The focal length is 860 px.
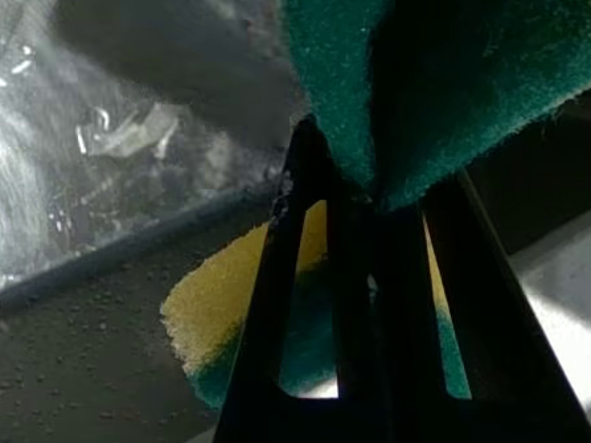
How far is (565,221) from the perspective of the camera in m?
0.460

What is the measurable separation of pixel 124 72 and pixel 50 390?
206 mm

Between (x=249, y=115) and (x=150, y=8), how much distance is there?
0.319ft

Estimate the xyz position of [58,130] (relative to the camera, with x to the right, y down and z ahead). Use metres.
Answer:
(-0.140, -0.054, 0.507)

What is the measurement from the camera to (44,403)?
0.400 meters

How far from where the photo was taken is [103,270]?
52.5 centimetres

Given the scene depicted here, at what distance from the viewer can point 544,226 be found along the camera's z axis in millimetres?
459

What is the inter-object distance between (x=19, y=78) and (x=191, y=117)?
0.366 ft

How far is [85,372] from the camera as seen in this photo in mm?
418

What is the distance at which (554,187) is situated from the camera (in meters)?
0.500

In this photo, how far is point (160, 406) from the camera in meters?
0.378

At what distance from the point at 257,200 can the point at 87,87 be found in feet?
0.457

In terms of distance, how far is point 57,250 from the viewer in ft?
1.692

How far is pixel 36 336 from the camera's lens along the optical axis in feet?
1.519

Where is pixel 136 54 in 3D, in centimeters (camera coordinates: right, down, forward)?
(-9.8, -10.3, 52.7)

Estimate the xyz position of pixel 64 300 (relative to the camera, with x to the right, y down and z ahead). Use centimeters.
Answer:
(-13.3, 4.5, 49.9)
